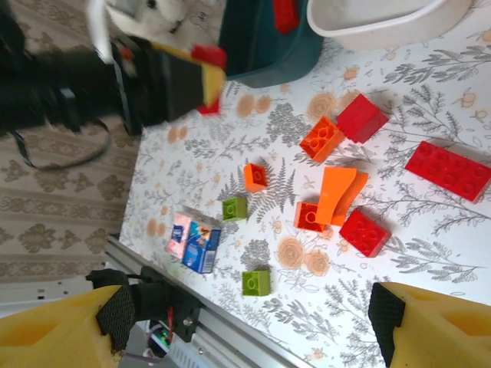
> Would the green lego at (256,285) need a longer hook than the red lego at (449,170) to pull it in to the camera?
yes
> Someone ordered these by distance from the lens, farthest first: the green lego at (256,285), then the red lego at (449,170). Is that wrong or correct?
correct
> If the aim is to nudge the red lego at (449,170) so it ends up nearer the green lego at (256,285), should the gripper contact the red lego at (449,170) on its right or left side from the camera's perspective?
right
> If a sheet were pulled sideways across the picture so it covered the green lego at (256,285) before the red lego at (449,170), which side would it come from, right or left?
left
